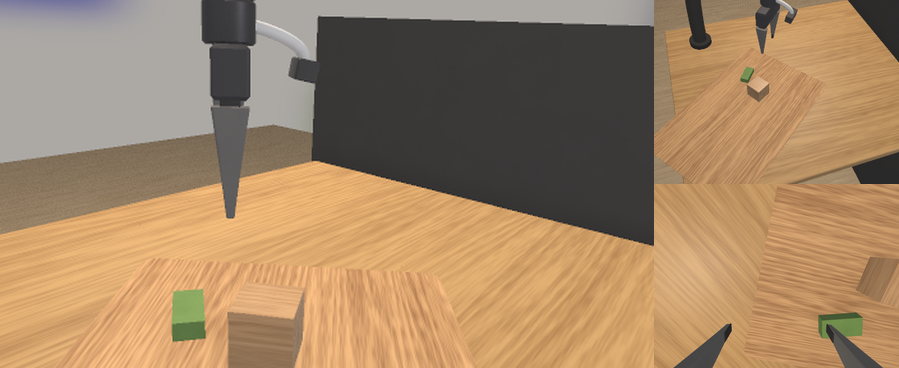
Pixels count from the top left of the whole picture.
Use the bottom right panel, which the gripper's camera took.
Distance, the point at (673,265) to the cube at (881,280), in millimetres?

About 294 mm.

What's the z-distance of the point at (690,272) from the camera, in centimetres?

About 22.9 cm.

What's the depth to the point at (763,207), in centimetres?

About 21.6 cm.

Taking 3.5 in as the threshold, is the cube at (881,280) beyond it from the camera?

Yes.

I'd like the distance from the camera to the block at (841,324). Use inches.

About 9.0 in.

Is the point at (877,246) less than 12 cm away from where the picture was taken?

No.

